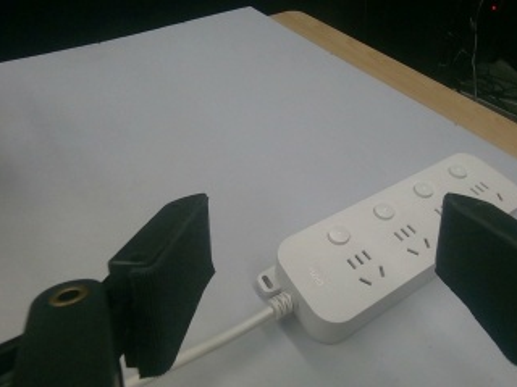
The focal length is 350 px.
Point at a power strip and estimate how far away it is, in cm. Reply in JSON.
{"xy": [354, 262], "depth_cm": 22.7}
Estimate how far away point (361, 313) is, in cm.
20.6
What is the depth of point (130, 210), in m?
0.284
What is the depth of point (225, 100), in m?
0.399
